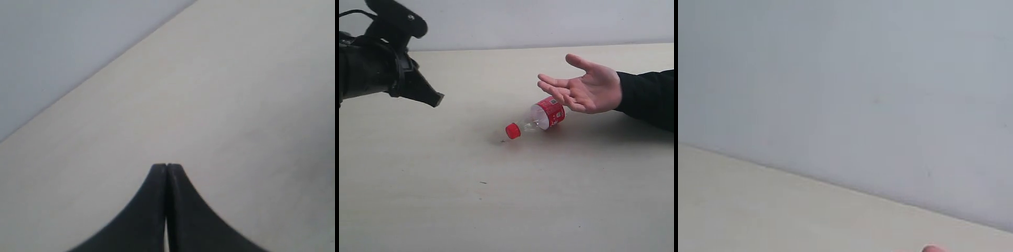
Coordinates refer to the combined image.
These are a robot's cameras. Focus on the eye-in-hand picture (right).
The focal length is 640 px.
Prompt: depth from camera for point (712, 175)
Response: Point (712, 175) lies at roughly 81.7 cm from the camera.

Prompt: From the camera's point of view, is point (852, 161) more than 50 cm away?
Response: Yes.

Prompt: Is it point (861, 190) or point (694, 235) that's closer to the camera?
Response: Looking at point (861, 190) and point (694, 235), what sits nearer the lens is point (694, 235).

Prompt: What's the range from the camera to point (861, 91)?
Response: From the lens, point (861, 91) is about 77.2 cm away.

